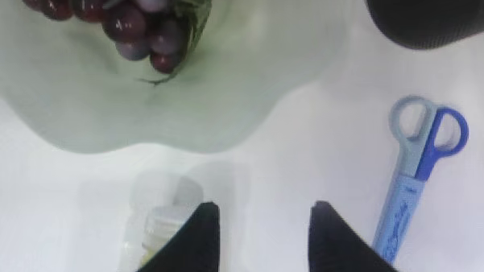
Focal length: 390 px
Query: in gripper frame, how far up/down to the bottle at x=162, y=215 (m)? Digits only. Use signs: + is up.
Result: -0.046
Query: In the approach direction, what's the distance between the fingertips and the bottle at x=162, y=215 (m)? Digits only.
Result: 0.075
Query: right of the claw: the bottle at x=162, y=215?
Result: no
